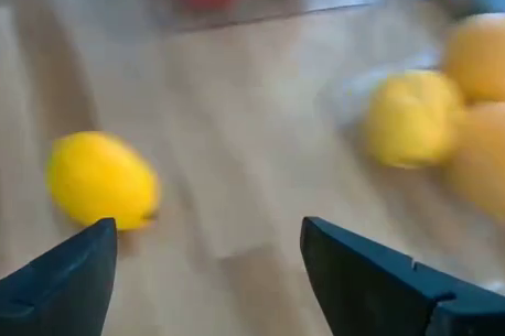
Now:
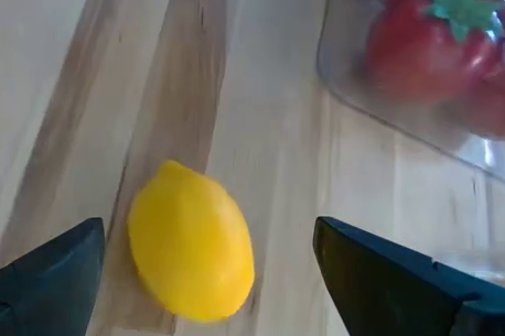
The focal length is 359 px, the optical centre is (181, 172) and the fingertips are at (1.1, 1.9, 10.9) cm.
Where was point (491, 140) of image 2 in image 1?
out of view
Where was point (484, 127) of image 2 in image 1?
out of view
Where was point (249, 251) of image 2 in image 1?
[143, 164]
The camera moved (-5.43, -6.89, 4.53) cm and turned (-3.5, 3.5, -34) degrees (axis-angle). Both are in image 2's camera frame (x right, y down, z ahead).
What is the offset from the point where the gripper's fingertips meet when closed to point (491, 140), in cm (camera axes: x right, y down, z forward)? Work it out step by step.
In image 1: out of view, so can't triangulate
Estimated depth ≈ 25.4 cm
Right of the camera ≈ 22.2 cm
Down from the camera ≈ -2.3 cm
From the fingertips = (right, down, depth) - fingertips = (22.2, -2.3, 25.4) - (1.1, 1.9, 10.9) = (21.1, -4.2, 14.5) cm
Between the fingers? no
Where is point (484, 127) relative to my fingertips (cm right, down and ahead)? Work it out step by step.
In image 1: out of view, so can't triangulate
Estimated depth ≈ 24.5 cm
Right of the camera ≈ 21.0 cm
Down from the camera ≈ -3.1 cm
From the fingertips = (right, down, depth) - fingertips = (21.0, -3.1, 24.5) - (1.1, 1.9, 10.9) = (19.9, -5.0, 13.6) cm
Between the fingers? no
